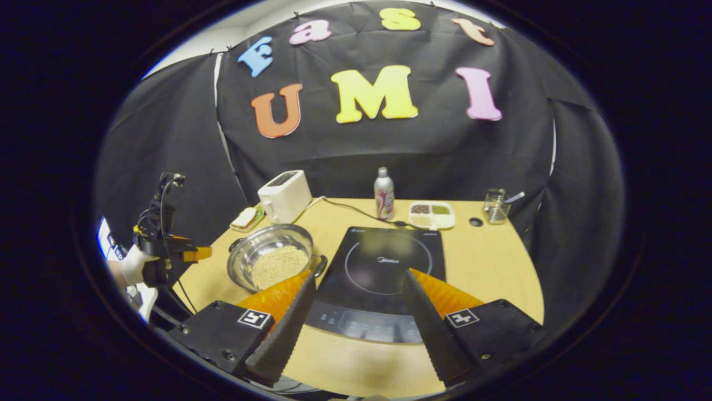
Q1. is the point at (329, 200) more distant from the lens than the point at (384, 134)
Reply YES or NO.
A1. YES.

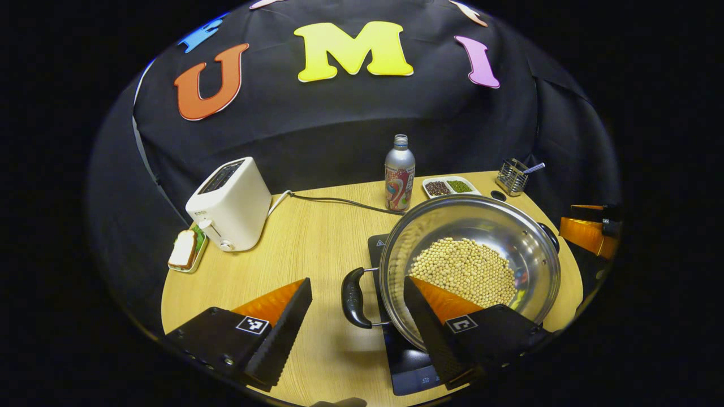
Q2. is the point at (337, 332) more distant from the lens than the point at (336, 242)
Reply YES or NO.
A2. NO.

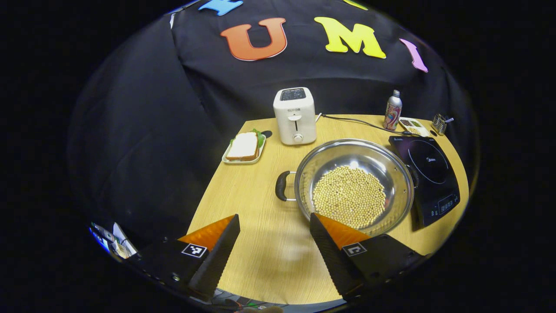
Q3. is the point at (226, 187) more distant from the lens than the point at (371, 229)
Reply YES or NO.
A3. YES.

